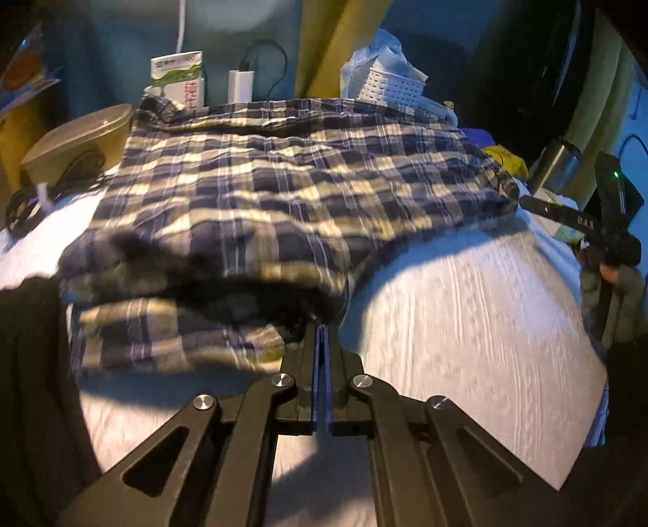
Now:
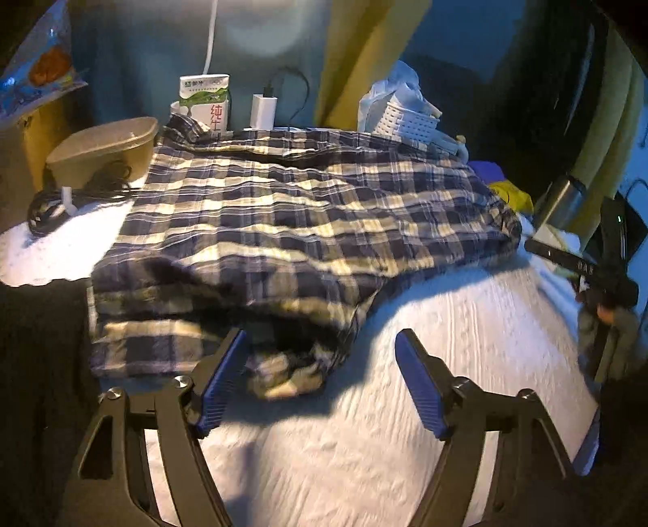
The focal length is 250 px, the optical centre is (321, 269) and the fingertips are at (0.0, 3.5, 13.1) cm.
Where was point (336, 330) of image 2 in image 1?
[326, 297]
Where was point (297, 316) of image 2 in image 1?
[280, 283]
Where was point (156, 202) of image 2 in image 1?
[130, 184]
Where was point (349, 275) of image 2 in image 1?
[339, 236]
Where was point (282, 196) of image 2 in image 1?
[261, 163]
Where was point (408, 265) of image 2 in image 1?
[404, 226]
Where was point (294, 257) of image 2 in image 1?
[275, 218]
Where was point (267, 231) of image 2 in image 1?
[245, 196]
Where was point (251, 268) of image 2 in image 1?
[225, 233]
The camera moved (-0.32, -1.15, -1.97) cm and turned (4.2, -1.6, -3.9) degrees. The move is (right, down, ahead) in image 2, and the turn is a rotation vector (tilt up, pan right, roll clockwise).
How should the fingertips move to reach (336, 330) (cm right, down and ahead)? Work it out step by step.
Same point in image 1: (326, 297)
Lens distortion: too large to triangulate
Estimated depth ≈ 13.9 cm
Right of the camera = (x - centre x) · depth / focal length = (336 - 321) · 13.9 / 250 = 0.8 cm
Down from the camera = (y - centre y) · depth / focal length = (330 - 269) · 13.9 / 250 = 3.4 cm
From the fingertips = (right, down, depth) - fingertips = (0.8, 3.4, 13.9) - (0.0, 3.5, 13.1) = (0.8, -0.1, 0.8) cm
Between the fingers? maybe
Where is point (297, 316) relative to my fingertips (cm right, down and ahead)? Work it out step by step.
Same point in image 1: (280, 283)
Lens distortion: too large to triangulate
Estimated depth ≈ 13.7 cm
Right of the camera = (x - centre x) · depth / focal length = (297 - 321) · 13.7 / 250 = -1.3 cm
Down from the camera = (y - centre y) · depth / focal length = (316 - 269) · 13.7 / 250 = 2.6 cm
From the fingertips = (right, down, depth) - fingertips = (-1.3, 2.6, 13.7) - (0.0, 3.5, 13.1) = (-1.3, -0.9, 0.6) cm
Between the fingers? maybe
